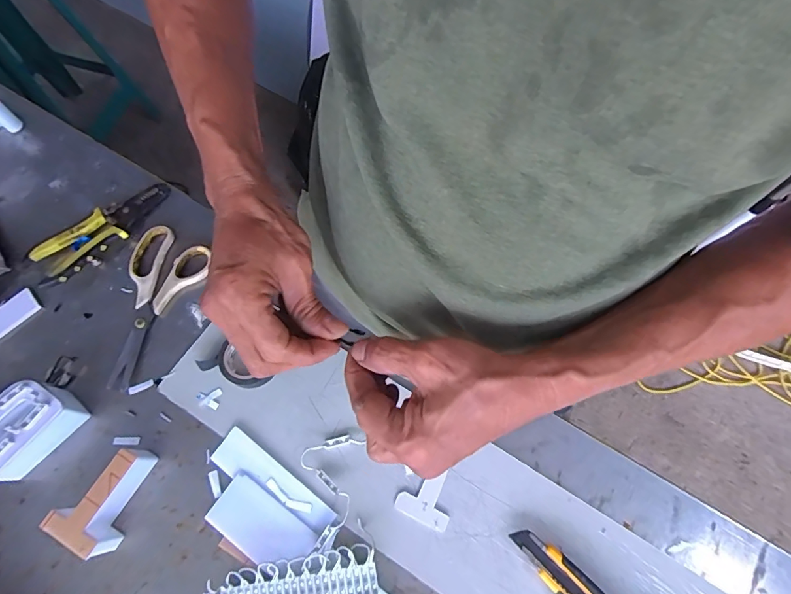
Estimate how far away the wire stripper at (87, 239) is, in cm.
51.9
